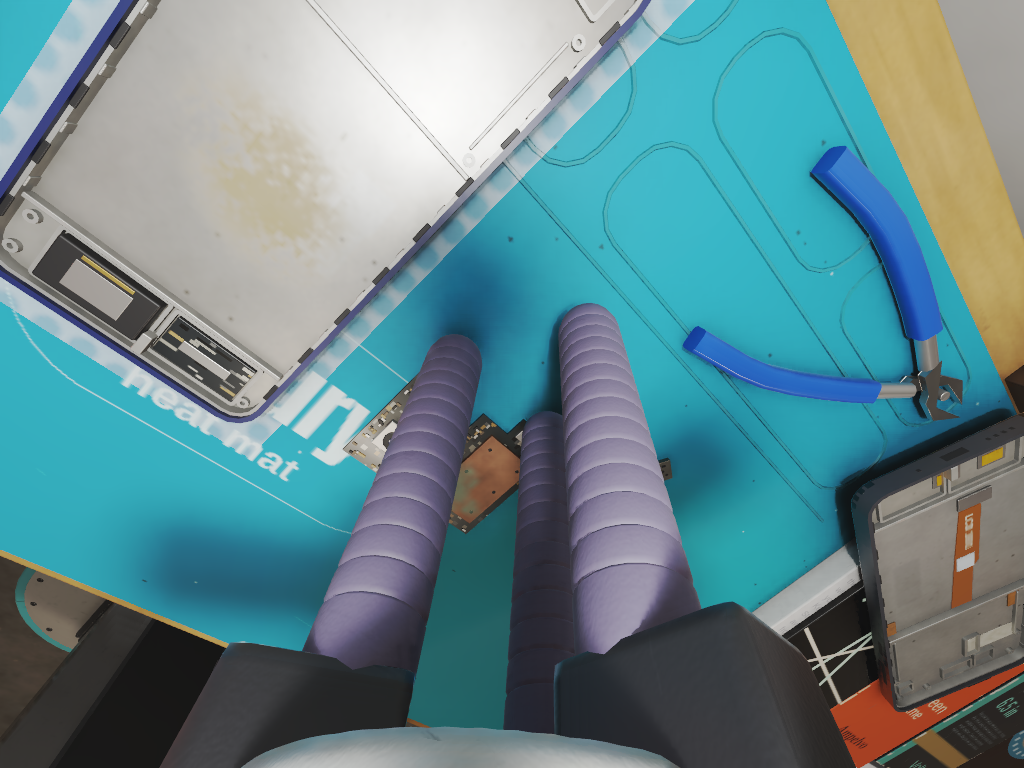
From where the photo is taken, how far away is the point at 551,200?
0.413ft

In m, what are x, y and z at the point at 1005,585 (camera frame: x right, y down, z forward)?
(0.231, 0.094, 0.204)

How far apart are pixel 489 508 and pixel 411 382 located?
2.33 inches

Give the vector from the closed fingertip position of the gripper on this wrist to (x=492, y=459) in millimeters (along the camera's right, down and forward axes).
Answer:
(-13, 33, 15)

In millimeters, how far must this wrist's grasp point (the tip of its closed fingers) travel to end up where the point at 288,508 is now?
101

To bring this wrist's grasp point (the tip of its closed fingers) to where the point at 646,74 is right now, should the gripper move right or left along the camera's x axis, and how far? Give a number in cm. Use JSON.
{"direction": "right", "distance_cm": 3.0}

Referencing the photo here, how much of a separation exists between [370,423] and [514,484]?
2.24 inches

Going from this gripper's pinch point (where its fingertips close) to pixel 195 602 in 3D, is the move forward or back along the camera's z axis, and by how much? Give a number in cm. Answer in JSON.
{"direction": "forward", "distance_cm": 2.7}

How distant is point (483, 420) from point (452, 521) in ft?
0.15

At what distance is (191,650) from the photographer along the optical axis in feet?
2.29

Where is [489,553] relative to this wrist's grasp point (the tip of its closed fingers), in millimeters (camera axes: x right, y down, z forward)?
(-15, 75, 36)

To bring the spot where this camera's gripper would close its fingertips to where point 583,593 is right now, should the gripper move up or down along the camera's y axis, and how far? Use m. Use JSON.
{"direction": "down", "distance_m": 0.034}

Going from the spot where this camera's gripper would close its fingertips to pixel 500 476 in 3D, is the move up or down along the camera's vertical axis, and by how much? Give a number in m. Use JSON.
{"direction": "down", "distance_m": 0.040}

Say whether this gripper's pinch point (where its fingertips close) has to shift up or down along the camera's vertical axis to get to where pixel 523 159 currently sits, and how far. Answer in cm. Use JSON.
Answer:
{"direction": "up", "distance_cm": 5.6}

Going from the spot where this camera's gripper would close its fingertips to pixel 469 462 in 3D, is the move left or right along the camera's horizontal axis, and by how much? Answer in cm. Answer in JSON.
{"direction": "left", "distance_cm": 2.1}

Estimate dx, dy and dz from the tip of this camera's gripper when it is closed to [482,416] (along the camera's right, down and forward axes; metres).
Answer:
(-0.016, 0.017, 0.009)

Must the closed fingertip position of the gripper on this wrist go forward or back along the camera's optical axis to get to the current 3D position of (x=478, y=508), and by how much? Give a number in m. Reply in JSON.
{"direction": "forward", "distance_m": 0.023}

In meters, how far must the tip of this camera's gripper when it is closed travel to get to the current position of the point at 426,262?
0.04

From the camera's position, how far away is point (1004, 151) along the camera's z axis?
0.20 meters

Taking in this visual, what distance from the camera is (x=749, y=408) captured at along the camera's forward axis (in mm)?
165
